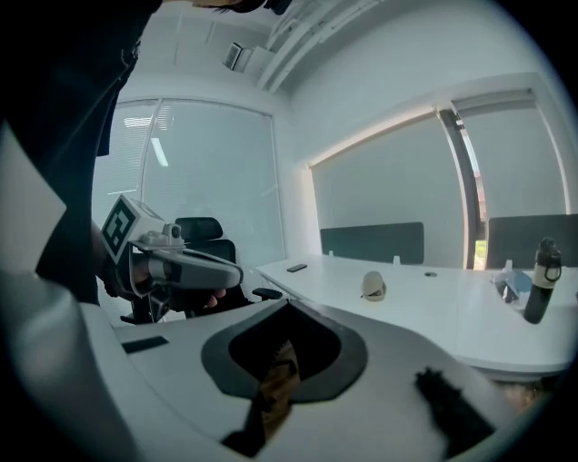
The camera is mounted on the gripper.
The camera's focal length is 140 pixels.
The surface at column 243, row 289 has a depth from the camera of 109.7 centimetres.
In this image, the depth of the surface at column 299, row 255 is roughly 140.1 centimetres.
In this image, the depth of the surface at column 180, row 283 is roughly 10.7 centimetres.
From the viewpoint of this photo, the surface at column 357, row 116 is 85.7 centimetres away.
